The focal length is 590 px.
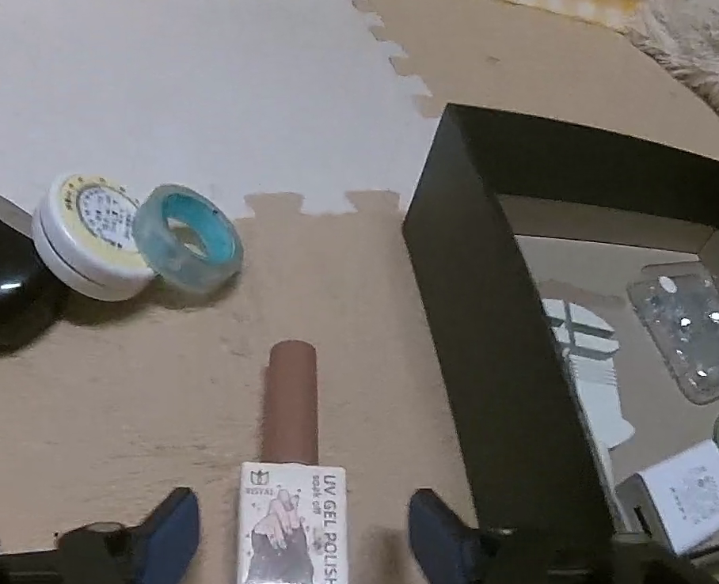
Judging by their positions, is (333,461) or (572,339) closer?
(333,461)

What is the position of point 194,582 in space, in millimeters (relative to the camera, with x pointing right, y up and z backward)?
(-49, -87, -157)

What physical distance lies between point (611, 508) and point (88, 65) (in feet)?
1.140

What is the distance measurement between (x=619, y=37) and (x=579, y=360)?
1.605 ft

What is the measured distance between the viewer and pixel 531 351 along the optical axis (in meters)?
0.163

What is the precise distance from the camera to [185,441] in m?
0.186

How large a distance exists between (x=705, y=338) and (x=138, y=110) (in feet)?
1.046

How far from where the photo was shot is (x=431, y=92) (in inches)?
14.23

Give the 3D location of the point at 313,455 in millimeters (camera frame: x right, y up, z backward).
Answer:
(-14, -51, -178)

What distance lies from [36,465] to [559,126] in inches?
9.47

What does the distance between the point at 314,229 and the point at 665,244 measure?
0.654ft

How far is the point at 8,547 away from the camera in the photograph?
0.483 ft

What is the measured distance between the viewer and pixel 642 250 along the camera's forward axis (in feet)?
0.988

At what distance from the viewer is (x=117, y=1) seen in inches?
14.66

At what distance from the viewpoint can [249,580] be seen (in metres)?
0.142

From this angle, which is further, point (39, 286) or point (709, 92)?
point (709, 92)

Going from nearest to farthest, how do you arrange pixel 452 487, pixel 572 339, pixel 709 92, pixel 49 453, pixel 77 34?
pixel 49 453, pixel 452 487, pixel 572 339, pixel 77 34, pixel 709 92

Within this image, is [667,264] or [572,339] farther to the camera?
[667,264]

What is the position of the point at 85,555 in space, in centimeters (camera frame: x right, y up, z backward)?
(-4.5, -4.3, -8.2)

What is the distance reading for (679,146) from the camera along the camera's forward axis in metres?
0.419

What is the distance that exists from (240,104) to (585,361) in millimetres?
220

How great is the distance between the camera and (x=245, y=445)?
190 mm

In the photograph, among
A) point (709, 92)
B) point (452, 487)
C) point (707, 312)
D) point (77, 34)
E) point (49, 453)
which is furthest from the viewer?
point (709, 92)
